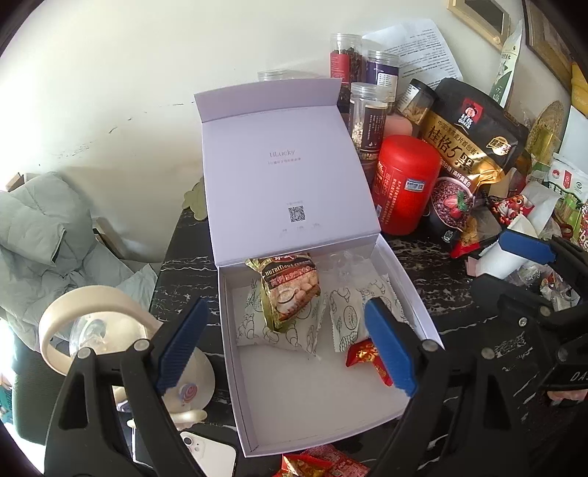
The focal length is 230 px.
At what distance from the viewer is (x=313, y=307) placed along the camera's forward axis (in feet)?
0.814

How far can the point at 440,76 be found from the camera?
29.7 centimetres

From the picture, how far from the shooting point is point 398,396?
194 millimetres

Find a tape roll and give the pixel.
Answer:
(55, 330)

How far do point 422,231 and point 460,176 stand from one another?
13.2 centimetres

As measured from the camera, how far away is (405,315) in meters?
0.250

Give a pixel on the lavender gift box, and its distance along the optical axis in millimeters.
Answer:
(294, 205), 291 millimeters

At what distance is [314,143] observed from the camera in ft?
1.026

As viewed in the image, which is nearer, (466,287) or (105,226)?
(466,287)

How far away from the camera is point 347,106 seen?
0.343 meters

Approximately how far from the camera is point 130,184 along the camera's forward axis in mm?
525

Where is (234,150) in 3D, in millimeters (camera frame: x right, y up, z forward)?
(-75, 121, 301)

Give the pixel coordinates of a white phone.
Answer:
(207,457)

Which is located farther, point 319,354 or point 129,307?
point 319,354

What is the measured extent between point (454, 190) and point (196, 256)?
1.479 feet

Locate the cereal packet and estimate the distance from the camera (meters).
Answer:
(288,293), 0.220 meters

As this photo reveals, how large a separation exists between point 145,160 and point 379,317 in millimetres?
609

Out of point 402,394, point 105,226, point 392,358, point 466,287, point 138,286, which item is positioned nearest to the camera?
point 392,358

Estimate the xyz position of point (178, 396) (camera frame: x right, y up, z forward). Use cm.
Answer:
(-8.5, -12.6, 12.7)

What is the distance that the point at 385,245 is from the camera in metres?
0.285

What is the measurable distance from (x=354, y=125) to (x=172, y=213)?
0.553 meters
